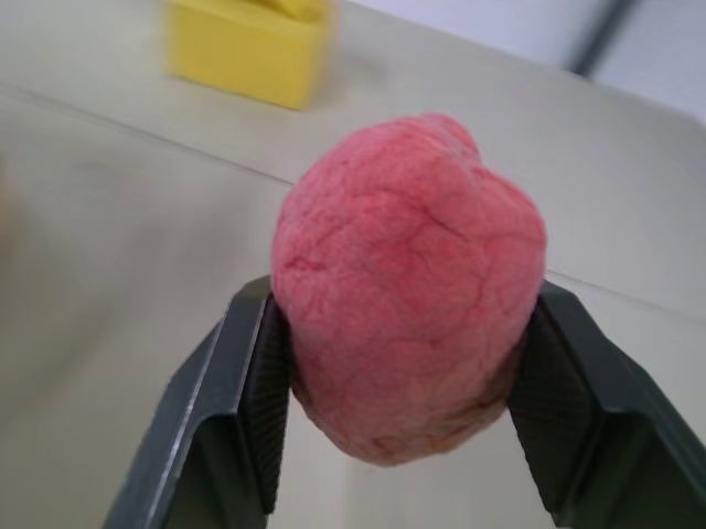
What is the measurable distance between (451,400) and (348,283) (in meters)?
0.03

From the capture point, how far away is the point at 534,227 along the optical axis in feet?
0.22

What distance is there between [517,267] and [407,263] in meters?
0.02

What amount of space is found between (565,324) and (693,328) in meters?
0.25

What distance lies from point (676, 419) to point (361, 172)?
56 mm

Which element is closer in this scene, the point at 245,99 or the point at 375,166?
the point at 375,166

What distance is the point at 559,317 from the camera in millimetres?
69

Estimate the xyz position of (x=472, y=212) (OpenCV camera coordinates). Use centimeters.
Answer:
(1.8, -0.8, 6.4)

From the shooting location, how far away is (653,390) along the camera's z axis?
0.06m

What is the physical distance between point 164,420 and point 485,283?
49 mm

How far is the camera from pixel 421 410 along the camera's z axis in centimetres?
6.9

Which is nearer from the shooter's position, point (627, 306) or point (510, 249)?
point (510, 249)

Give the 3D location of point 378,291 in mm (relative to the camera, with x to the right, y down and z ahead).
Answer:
(5, 4, 64)

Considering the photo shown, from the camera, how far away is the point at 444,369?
0.216ft

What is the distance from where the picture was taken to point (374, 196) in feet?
0.21

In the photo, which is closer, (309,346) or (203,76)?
(309,346)

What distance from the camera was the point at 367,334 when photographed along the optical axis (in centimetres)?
6.5

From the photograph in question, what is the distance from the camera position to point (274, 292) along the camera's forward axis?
7.7 cm

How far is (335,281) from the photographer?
66 mm

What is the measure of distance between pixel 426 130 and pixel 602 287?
0.24 meters

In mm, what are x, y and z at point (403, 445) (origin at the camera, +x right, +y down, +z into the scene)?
(10, 32, 76)
